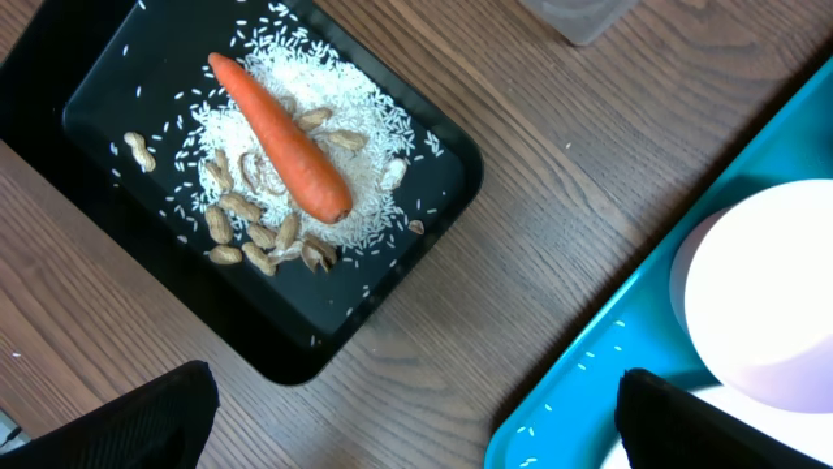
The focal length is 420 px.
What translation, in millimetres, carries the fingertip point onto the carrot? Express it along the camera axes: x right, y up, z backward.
[-57, 61, -146]
